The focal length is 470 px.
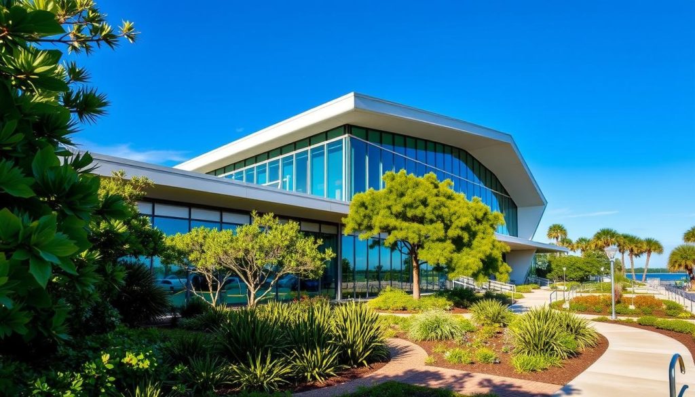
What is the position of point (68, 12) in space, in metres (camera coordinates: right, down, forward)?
(-2.18, -1.45, 3.66)

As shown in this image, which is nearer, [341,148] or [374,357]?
[374,357]

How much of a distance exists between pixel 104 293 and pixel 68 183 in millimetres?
7757

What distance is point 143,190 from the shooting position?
17.2 m

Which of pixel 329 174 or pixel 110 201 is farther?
pixel 329 174

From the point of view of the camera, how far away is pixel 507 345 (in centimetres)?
1157

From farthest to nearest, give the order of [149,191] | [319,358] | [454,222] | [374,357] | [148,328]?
[454,222]
[149,191]
[148,328]
[374,357]
[319,358]

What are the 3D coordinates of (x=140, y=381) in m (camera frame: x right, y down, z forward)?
(-2.73, 2.42, 6.19)

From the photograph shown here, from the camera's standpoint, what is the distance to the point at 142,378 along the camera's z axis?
247 inches

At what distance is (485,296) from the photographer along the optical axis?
986 inches

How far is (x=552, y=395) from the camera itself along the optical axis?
7633 millimetres

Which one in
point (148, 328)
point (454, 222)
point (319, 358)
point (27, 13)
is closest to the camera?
point (27, 13)

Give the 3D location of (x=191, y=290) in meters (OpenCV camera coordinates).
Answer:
(-6.28, 3.71, 18.81)

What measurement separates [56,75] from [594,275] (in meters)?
72.5

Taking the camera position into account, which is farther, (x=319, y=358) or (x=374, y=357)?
(x=374, y=357)

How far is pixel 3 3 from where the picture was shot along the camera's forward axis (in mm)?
2523

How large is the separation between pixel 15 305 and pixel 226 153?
30128 mm

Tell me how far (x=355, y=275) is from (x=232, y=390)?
20.2 m

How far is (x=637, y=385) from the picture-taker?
8438mm

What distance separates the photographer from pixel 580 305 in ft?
76.9

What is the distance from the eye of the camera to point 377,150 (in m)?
28.6

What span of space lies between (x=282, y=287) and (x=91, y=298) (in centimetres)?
1860

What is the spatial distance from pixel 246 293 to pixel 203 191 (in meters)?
5.30
